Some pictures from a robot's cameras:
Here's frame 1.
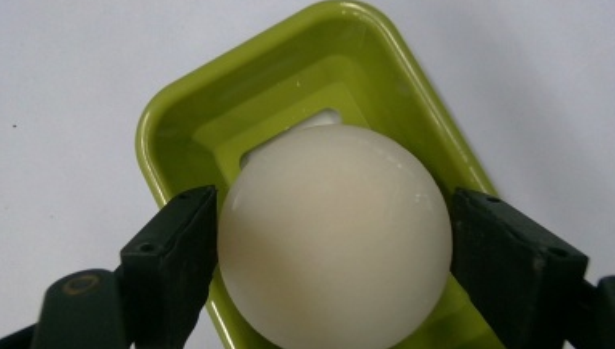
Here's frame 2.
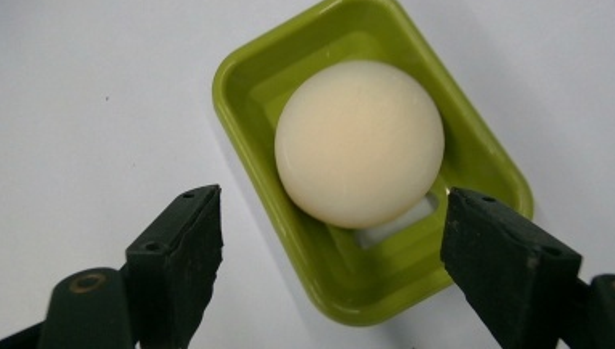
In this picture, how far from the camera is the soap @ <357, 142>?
around 130 millimetres

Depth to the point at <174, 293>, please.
around 64 millimetres

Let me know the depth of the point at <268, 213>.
around 141 millimetres

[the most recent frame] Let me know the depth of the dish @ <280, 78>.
around 172 millimetres

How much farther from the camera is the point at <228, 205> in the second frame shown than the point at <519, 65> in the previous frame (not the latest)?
41 millimetres

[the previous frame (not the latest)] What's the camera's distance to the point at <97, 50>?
around 156 millimetres

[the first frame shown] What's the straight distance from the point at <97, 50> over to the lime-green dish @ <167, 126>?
around 77 millimetres

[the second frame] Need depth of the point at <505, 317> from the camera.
around 73 millimetres

